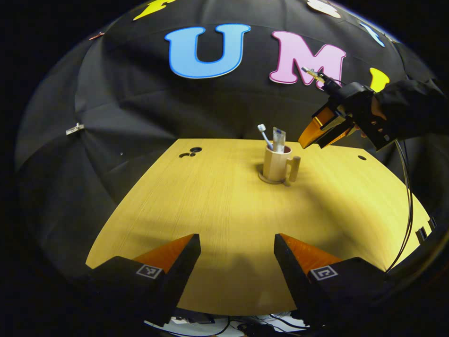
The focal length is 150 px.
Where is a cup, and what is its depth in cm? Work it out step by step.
Location: (278, 160)
Opposite edges: (264, 161), (298, 168)
Span in the image = √((298 - 264)² + (168 - 161)²) = 35 px
Physical span ≈ 9.6 cm
Depth = focal length × physical span / span in the image = 150 × 9.6 / 35 = 41.1 cm
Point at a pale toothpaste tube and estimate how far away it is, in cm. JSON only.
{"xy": [278, 133], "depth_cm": 36.1}
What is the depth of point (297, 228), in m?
0.289
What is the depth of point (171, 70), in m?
0.433
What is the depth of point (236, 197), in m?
0.374
